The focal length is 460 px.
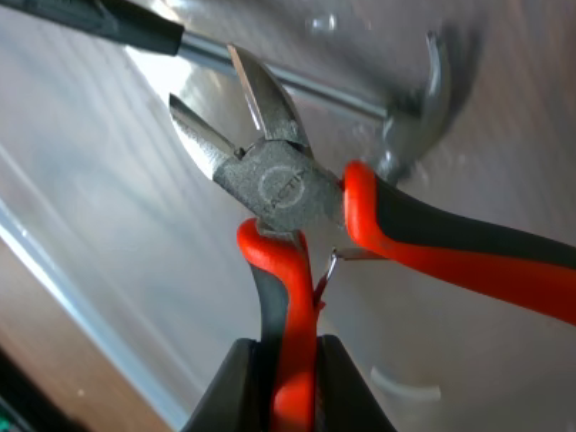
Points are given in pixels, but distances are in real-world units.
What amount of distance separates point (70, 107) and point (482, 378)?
255 millimetres

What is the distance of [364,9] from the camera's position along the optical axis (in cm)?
17.7

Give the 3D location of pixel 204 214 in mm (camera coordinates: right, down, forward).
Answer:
(-43, -1, 239)

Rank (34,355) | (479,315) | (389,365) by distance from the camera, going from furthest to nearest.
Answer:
(34,355)
(389,365)
(479,315)

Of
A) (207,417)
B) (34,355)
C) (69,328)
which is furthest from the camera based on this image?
(34,355)

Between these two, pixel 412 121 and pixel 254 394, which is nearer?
pixel 254 394

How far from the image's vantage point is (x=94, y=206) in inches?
9.98

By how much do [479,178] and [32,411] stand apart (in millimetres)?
352

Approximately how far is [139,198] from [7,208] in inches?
3.59

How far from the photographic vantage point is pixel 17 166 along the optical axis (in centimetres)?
25.3

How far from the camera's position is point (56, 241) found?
0.897 feet

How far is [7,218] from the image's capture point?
0.899 feet

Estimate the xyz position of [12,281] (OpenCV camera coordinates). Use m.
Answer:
(-0.181, 0.043, 0.299)

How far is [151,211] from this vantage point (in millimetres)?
247

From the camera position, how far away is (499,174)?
0.195m

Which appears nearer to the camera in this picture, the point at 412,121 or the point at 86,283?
the point at 412,121

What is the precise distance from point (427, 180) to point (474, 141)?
25 mm

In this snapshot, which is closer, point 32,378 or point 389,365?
point 389,365

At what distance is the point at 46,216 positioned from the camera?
0.265m

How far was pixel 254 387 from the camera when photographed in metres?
0.076

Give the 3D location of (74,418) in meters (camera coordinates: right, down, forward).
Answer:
(-0.165, 0.157, 0.356)

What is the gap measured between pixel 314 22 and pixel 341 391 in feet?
0.507

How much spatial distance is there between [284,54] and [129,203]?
4.62 inches
